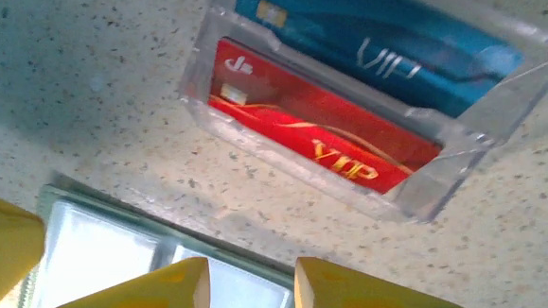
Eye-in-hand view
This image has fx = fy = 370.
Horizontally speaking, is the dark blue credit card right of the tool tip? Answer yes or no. yes
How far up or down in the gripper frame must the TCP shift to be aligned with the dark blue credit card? up 0.052 m
